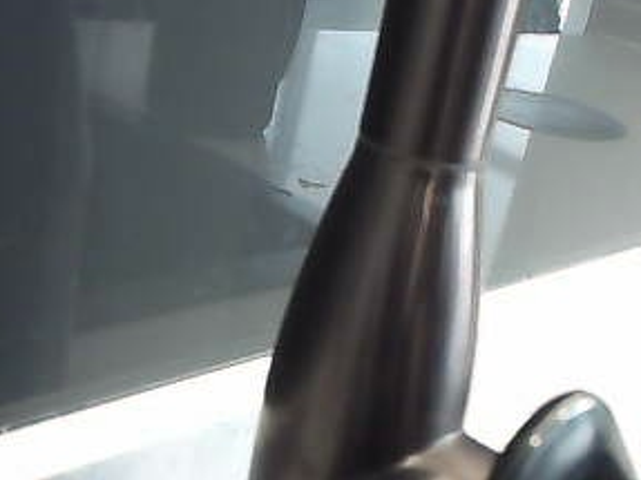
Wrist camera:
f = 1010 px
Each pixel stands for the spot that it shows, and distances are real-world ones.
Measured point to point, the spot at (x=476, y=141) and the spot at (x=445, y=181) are 9 millimeters apart.
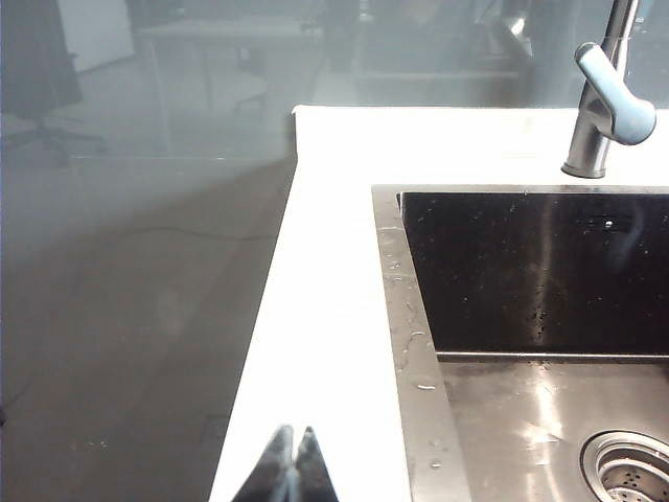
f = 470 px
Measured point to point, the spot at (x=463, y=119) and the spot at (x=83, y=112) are 468 millimeters apart.
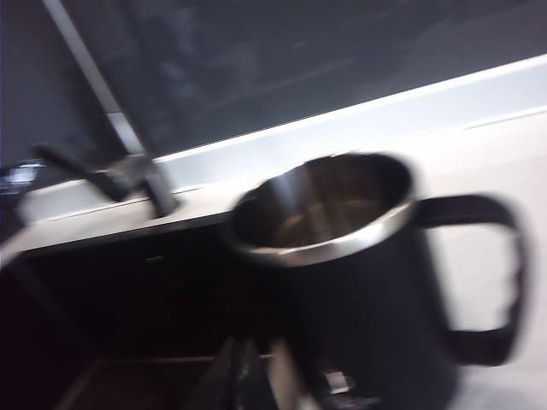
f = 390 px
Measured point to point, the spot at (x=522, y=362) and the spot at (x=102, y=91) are 493 millimeters apart.
